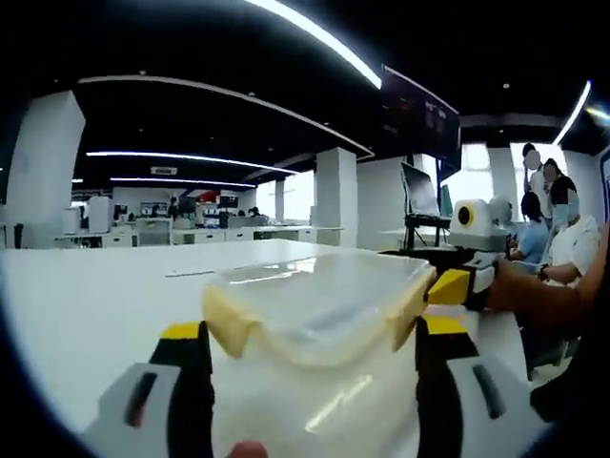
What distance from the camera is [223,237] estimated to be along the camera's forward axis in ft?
7.842

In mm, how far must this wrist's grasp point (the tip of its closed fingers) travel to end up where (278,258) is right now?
531

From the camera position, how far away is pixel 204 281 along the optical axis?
37.0 centimetres

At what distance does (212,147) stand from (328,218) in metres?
3.296

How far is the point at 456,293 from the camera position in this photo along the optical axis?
0.413 ft

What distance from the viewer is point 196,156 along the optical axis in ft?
13.391

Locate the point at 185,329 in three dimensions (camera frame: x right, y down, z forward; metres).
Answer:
(-0.065, 0.052, 0.080)

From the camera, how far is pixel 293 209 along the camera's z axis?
227.84 inches

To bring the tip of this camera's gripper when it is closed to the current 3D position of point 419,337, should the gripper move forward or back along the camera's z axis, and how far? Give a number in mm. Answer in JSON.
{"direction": "back", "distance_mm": 46}

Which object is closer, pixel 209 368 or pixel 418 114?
pixel 209 368

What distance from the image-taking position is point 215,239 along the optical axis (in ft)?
7.582

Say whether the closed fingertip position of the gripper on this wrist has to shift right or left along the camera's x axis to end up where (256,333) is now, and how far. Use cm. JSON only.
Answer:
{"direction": "left", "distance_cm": 2.2}

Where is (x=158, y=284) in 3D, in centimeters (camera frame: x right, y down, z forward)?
(-29.9, 11.1, 30.3)

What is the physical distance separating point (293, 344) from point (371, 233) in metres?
5.042

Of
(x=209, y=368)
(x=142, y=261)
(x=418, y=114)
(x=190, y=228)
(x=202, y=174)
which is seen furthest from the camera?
(x=202, y=174)

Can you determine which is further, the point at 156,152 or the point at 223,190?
the point at 223,190

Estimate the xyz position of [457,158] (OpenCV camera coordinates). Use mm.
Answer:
(913, -432, 949)

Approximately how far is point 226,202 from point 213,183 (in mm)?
1276

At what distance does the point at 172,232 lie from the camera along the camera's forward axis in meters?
1.856

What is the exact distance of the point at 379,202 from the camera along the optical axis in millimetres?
4726

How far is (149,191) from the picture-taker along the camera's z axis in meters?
4.879

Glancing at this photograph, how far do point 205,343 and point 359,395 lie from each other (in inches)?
4.41

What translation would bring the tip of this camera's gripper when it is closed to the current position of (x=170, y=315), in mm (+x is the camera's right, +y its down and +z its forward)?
(-185, 66, 79)

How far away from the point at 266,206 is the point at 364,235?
293.6cm

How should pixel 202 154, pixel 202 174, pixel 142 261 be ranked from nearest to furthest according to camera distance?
pixel 142 261
pixel 202 154
pixel 202 174

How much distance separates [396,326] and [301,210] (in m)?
5.667

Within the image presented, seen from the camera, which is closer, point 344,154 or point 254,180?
point 344,154
